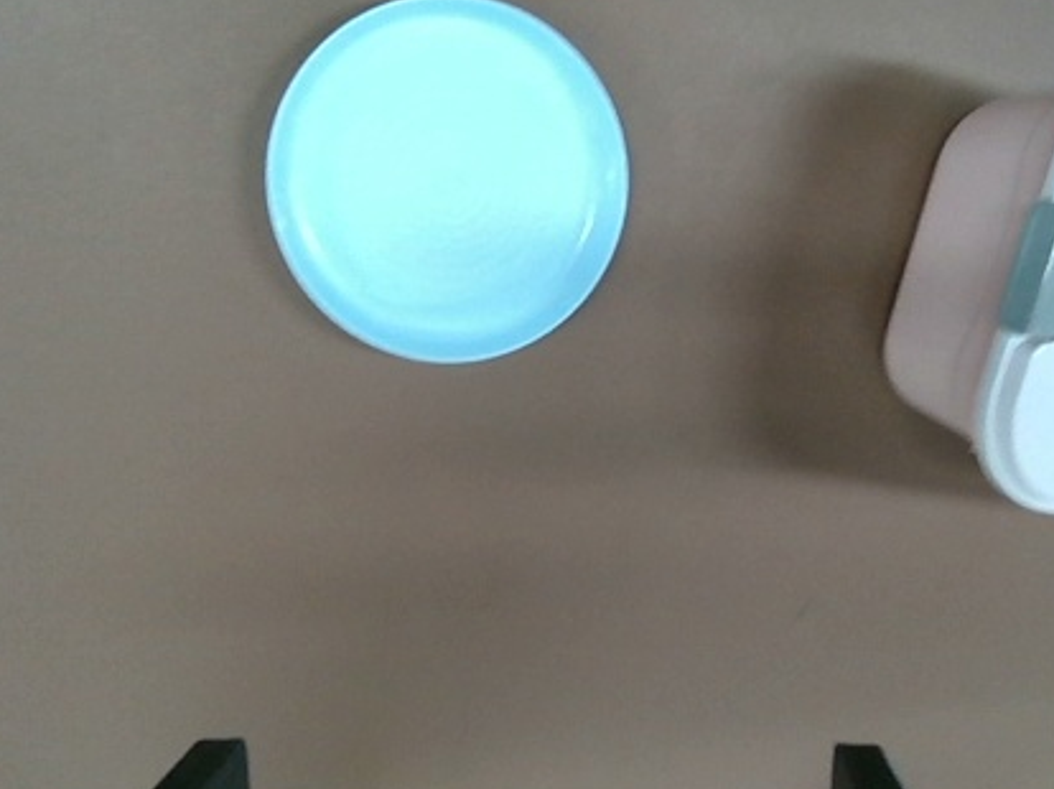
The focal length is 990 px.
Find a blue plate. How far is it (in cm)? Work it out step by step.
Location: (449, 148)
Edge pixels: (268, 179), (627, 179)
Size in the image = 627 - 268 = 359 px
Actual size ≈ 18.4 cm
Distance from the camera = focal length · actual size / size in the image = 990 · 18.4 / 359 = 50.7 cm
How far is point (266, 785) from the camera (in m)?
0.592
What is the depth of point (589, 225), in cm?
54.1
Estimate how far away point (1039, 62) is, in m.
0.608
